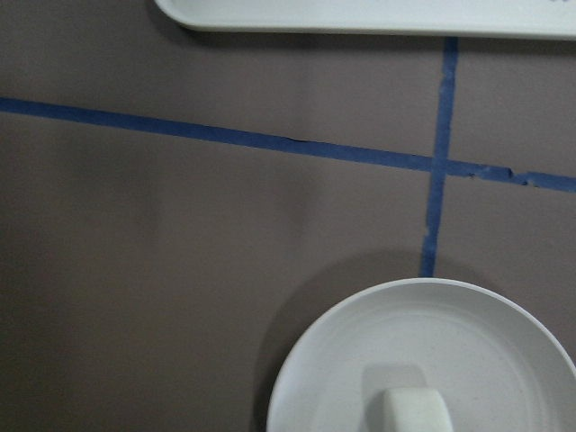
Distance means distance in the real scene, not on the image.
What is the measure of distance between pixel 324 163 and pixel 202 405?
18.4 centimetres

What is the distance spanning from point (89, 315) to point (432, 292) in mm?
229

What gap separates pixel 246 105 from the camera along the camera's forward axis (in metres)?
0.286

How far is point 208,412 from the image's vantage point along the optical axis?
0.934 feet

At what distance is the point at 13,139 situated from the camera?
0.290 m

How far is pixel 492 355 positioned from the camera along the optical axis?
0.274 m

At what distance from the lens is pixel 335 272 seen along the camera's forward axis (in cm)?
28.3

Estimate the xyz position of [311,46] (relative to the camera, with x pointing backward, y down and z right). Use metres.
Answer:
(-0.286, -0.118, 0.016)

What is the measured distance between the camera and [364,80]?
285 mm

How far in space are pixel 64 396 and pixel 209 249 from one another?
0.142m

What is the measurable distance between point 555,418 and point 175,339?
0.254 m

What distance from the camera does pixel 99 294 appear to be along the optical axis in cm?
28.7

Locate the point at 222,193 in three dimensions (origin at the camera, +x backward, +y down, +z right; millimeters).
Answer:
(-286, -17, -45)

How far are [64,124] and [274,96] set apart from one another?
0.147 meters

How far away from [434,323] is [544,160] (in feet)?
0.434

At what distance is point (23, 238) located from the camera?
0.289 metres

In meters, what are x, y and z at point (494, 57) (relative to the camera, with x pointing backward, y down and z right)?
(-0.283, -0.109, 0.139)

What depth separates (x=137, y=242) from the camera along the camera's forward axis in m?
0.287
